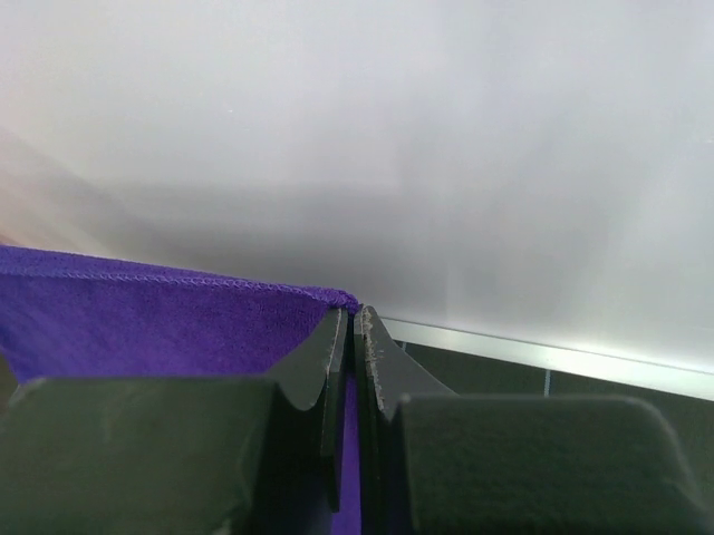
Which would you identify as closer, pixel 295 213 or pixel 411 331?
pixel 295 213

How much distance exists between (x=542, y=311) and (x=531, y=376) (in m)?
0.06

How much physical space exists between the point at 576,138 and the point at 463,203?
5.8 centimetres

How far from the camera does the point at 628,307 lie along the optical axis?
0.24 meters

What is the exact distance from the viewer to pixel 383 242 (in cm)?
25.0

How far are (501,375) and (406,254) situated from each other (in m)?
0.13

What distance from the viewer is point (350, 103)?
16.5 centimetres

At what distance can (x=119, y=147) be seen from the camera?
23.0 centimetres

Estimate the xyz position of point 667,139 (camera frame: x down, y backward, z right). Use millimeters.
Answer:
(-43, -145, 103)

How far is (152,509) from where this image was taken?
0.03m

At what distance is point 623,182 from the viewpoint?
165 millimetres

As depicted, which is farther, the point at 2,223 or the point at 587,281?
the point at 2,223

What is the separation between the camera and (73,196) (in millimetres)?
300

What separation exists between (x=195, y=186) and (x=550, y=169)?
0.18 m

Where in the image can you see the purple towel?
(156, 318)

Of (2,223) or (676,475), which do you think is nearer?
(676,475)

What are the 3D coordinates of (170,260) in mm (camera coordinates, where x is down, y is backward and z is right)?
(-6, -358, -155)

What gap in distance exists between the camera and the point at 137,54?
0.557 ft
